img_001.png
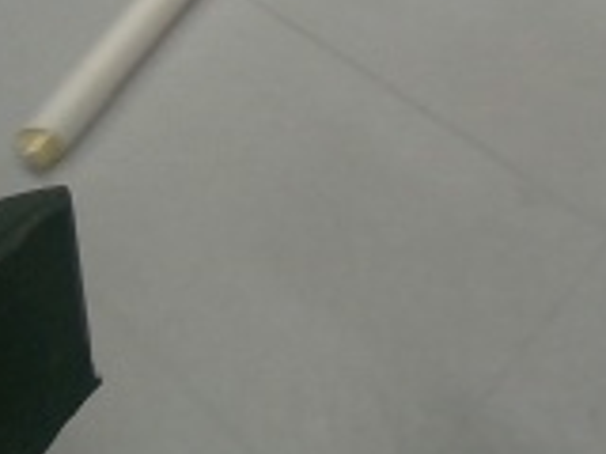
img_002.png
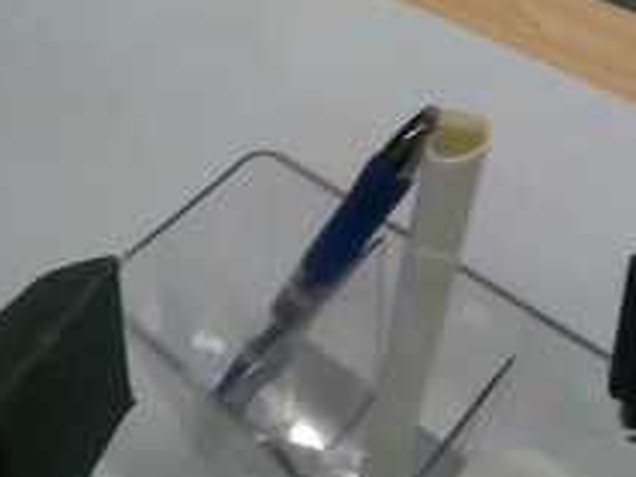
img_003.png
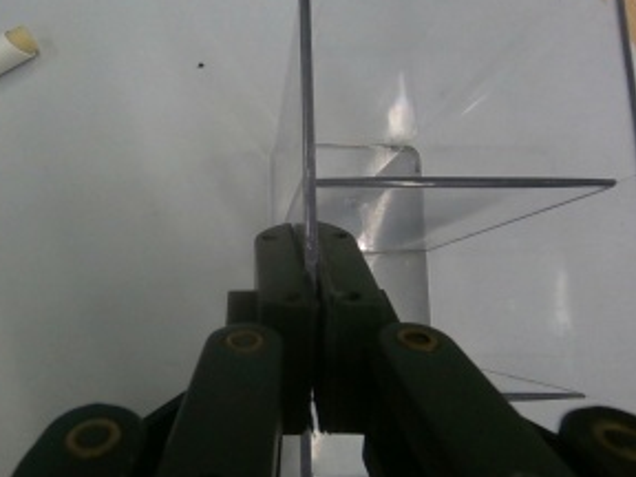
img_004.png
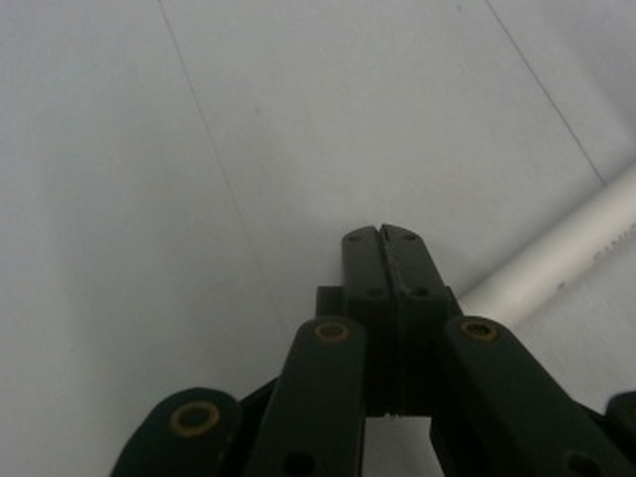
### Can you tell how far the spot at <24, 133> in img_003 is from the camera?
Roughly 17.4 cm.

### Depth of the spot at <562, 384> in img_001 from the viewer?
Roughly 17.9 cm.

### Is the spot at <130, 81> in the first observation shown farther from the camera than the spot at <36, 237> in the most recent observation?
Yes.

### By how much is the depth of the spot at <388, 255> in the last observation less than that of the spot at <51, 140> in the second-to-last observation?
8.9 cm.

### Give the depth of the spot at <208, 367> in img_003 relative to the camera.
Roughly 6.5 cm.

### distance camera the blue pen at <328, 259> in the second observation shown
Roughly 16.4 cm.

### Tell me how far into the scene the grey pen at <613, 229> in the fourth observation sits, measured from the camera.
Roughly 10.5 cm.

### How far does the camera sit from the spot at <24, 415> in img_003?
Roughly 15.9 cm.

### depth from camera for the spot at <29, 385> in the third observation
Roughly 16.1 cm.

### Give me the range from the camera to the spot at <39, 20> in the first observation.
Roughly 26.6 cm.

